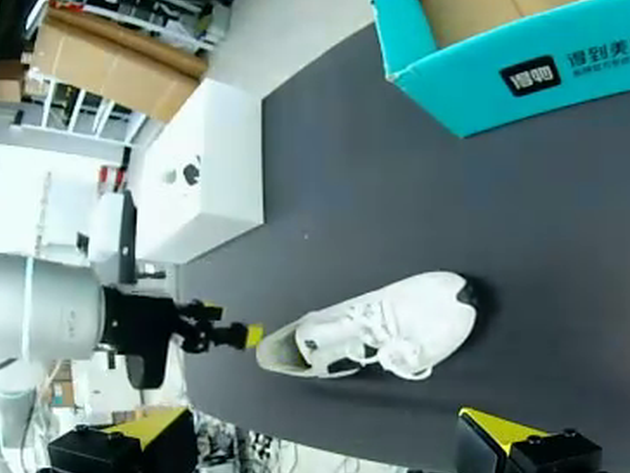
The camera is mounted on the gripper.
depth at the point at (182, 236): 728 millimeters.
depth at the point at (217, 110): 687 millimeters.
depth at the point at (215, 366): 775 millimeters.
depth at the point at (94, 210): 4438 millimeters.
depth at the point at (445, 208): 433 millimeters.
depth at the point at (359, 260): 519 millimeters.
